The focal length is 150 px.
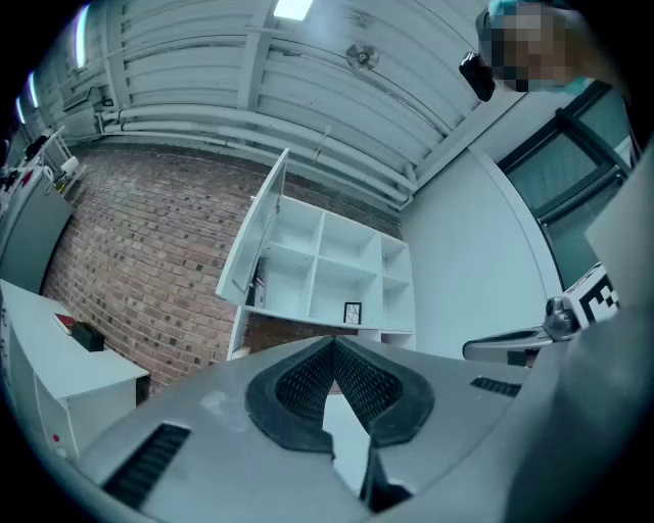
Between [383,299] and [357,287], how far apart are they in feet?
0.789

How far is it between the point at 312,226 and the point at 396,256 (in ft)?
2.316

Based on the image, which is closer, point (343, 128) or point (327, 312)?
point (327, 312)

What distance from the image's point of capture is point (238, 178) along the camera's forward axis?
3.603 feet

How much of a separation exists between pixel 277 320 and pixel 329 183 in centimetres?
133.4

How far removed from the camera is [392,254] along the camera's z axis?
121.9cm

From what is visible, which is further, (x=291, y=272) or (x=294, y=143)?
(x=294, y=143)

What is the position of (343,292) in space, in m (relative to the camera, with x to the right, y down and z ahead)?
(0.098, 0.215, 1.031)

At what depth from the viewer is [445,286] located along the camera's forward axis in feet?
3.415

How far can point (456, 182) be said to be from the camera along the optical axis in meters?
1.078

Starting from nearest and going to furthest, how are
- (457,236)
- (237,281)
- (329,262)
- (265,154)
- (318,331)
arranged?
(237,281), (329,262), (318,331), (457,236), (265,154)

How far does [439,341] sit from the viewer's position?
939mm

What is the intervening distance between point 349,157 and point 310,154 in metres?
0.332

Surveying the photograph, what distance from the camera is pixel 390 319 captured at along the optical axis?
1034mm

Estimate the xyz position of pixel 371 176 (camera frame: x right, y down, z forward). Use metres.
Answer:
(0.385, -0.780, 1.283)

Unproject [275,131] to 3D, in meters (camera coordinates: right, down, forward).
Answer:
(-0.483, -1.167, 1.099)

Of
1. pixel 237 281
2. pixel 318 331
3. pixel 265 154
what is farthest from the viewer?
pixel 265 154

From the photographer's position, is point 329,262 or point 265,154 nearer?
point 329,262

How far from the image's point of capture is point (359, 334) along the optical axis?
0.915 meters

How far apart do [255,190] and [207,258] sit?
2.167 ft

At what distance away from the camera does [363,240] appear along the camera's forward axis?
3.671ft

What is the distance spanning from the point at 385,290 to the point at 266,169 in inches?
58.42

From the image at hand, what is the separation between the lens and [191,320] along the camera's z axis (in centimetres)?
65.9
